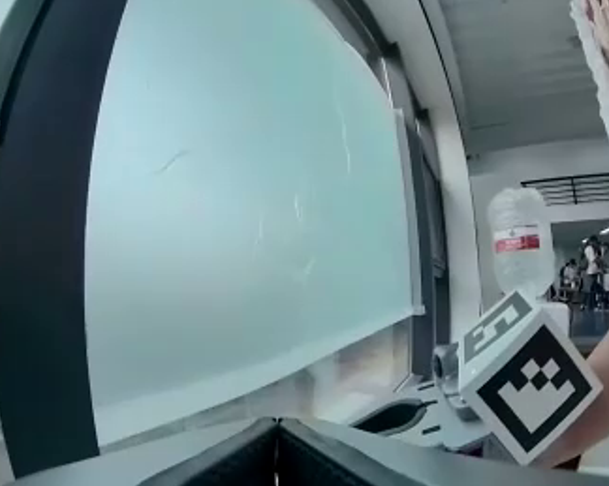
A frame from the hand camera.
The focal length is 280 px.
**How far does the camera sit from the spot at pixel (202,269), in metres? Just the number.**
0.433

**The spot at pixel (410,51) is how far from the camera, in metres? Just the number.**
1.892

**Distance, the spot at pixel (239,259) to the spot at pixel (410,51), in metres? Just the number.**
2.203

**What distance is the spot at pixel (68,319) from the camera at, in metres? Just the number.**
0.179

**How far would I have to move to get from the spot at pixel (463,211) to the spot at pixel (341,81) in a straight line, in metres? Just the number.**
1.825

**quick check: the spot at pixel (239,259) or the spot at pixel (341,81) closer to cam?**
spot at pixel (239,259)

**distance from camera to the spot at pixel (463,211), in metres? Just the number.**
2.360

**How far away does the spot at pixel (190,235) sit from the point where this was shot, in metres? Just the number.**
0.425

